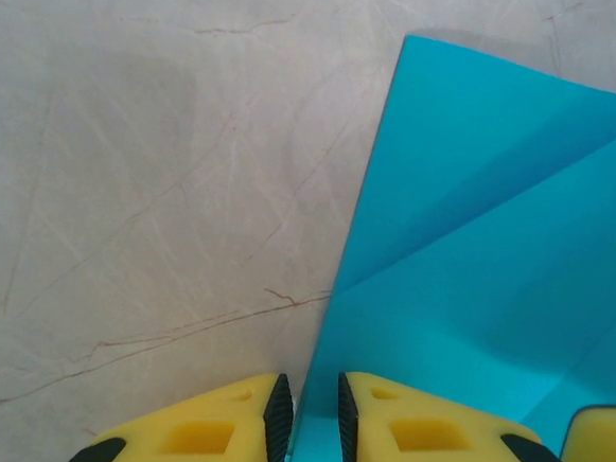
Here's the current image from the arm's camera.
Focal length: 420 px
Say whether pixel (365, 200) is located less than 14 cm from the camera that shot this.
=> yes
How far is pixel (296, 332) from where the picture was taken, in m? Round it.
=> 0.09
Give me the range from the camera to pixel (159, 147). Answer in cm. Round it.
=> 7
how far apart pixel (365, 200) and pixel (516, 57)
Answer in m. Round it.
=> 0.05
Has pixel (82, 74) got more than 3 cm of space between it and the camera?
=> yes
